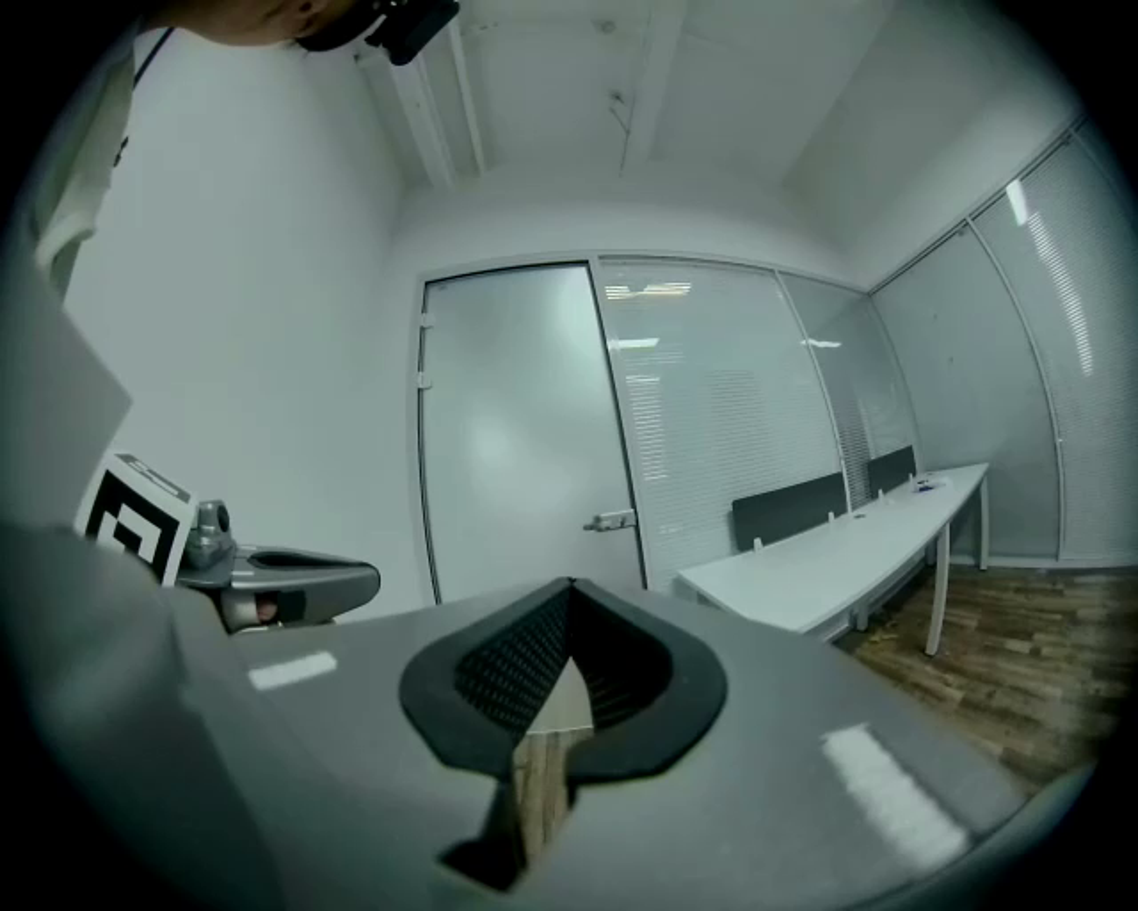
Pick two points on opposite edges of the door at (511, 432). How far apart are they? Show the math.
Actual span: about 88.4 cm
Opposite edges: (417, 443), (618, 420)
Span in pixels = sqrt((618 - 417)^2 + (443 - 420)^2) = 202 px
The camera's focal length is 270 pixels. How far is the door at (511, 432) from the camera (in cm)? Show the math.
Depth = focal length * actual span / span in pixels = 270 * 88.4 / 202 = 118.2 cm
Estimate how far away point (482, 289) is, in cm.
121.6
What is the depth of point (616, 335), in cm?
118.0
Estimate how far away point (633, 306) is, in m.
1.219
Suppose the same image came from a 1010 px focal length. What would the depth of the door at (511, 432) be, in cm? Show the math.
Depth = focal length * actual span / span in pixels = 1010 * 88.4 / 202 = 442.0 cm
